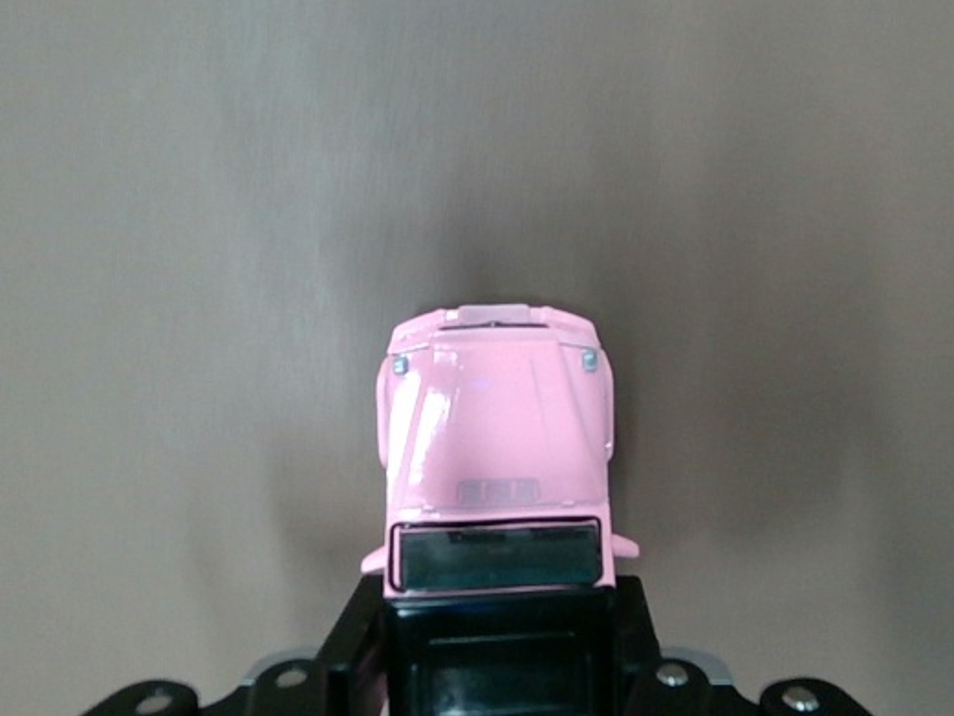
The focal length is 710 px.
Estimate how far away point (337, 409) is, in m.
0.170
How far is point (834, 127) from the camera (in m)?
0.172
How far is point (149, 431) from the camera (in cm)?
16.7
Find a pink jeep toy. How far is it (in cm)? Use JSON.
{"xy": [491, 390], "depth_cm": 14.3}
